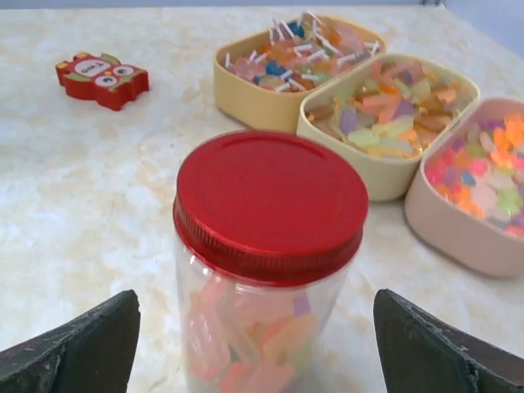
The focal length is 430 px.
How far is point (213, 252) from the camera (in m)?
0.124
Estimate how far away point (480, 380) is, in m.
0.080
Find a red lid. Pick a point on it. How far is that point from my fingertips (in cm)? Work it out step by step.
Where the fingertips would meet: at (258, 300), depth ≈ 14.9 cm
Red lid: at (271, 203), depth ≈ 13.3 cm
Ahead = object depth − fingertip depth = 13.3 − 14.9 = -1.6 cm
Right of the fingertips ≈ 0.4 cm
Down from the fingertips ≈ -3.2 cm
Distance = √(ahead² + right² + down²) = √((-1.6)² + 0.4² + (-3.2)²) = 3.6 cm
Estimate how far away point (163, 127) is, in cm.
36.0
